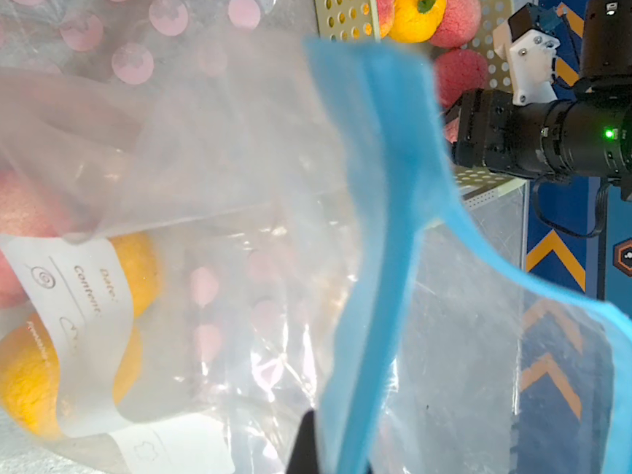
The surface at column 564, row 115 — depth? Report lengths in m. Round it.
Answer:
~0.37 metres
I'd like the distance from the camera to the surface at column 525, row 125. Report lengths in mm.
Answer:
~406 millimetres
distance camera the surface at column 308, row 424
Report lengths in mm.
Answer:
~94 millimetres
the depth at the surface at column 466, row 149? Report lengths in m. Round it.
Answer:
~0.44 metres
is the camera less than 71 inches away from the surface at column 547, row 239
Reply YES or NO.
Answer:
YES
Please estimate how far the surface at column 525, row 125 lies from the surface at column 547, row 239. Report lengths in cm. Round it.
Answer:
~39 centimetres
